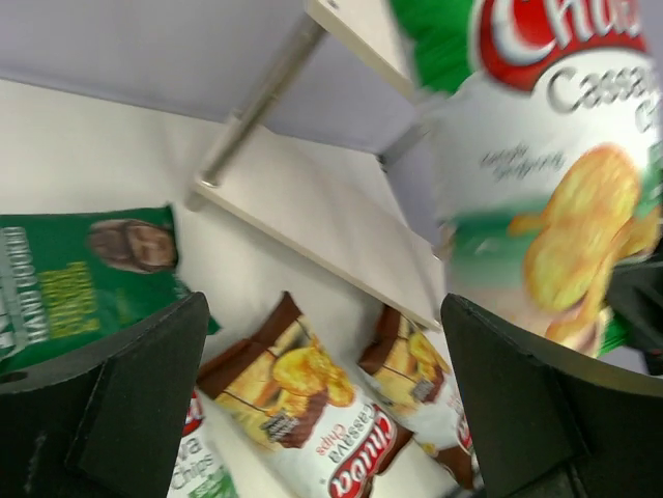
### Checking: how far is point (172, 25) from my camera right now in metres? Reply in plain English.
0.549 meters from the camera.

### the depth at point (520, 31) in metres? Reply in plain English.
It's roughly 0.176 meters from the lens.

### When you look at this picture and think about how far things are from the camera, which would you say is nearer, point (101, 426) or point (616, 25)? Reply in plain English.
point (101, 426)

